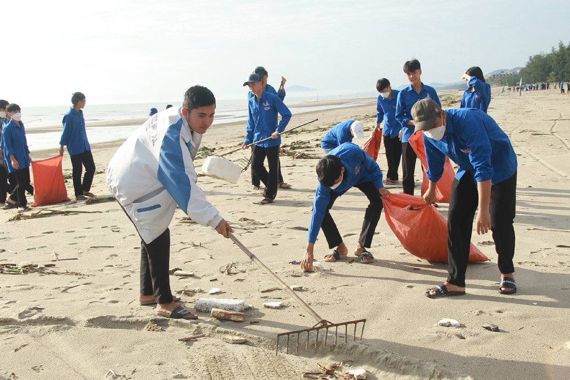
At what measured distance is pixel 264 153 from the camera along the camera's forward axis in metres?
6.68

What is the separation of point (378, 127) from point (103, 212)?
410 cm

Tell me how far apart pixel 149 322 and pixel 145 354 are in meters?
0.39

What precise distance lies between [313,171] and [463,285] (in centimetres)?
550

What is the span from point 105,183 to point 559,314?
323 inches

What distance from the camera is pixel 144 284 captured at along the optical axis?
3.29 meters

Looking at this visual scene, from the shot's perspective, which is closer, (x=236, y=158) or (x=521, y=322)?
(x=521, y=322)

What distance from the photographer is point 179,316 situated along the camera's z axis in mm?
3064

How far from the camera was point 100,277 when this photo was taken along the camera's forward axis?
12.8 ft

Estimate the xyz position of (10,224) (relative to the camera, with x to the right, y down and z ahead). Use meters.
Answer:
(-3.50, 0.44, 5.91)

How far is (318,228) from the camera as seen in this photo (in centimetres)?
363

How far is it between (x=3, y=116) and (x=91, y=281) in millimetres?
5178

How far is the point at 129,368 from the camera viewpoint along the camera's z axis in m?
2.49

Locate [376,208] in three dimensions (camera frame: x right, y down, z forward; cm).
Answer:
(81, 17, 406)

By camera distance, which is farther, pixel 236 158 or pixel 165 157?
pixel 236 158

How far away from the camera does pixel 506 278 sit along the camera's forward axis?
3235 mm

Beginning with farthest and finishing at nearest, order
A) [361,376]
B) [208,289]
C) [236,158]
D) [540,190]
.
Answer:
[236,158], [540,190], [208,289], [361,376]

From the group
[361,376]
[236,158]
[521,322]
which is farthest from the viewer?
[236,158]

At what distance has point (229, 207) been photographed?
640 centimetres

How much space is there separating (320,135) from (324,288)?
10.5 meters

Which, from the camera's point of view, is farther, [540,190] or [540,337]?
[540,190]

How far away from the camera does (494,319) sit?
2896 millimetres

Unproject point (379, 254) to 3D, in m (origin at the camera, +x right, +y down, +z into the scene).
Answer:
(0.88, 0.60, 4.27)
